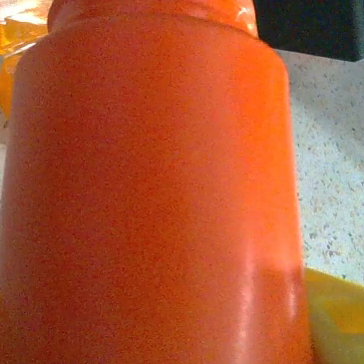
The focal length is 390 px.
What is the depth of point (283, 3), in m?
0.130
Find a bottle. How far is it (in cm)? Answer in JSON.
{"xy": [145, 155], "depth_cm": 5.1}
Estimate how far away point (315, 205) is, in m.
0.213
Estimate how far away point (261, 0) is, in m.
0.131
